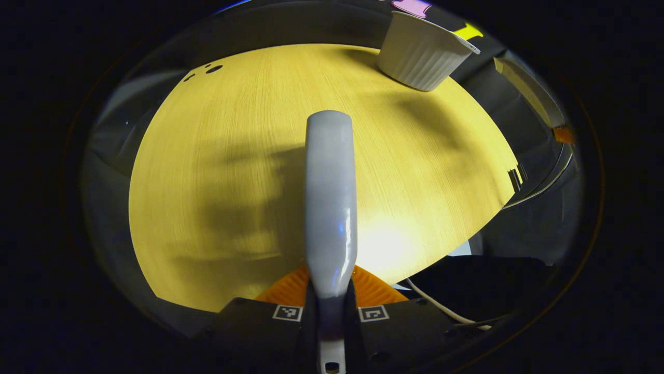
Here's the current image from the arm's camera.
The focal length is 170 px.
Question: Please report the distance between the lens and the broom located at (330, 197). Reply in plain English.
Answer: Seen from the camera, the broom located at (330, 197) lies at a depth of 4.2 in.

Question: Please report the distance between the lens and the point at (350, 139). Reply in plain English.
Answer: Seen from the camera, the point at (350, 139) lies at a depth of 4.8 in.

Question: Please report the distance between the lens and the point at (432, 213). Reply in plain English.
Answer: Seen from the camera, the point at (432, 213) lies at a depth of 7.2 in.

